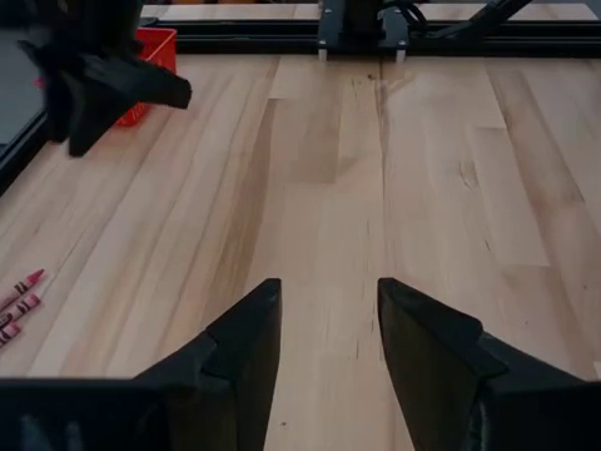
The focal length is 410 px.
Checking: how far is pixel <291, 30> from my camera right now?
=> 60.4 centimeters
What is the depth value of pixel <238, 343>?
=> 6.8 centimeters
Pick the nearer of pixel <28, 93> and pixel <182, 196>.
=> pixel <182, 196>
What's the camera depth reading for pixel <289, 283>?
=> 32.6 centimeters
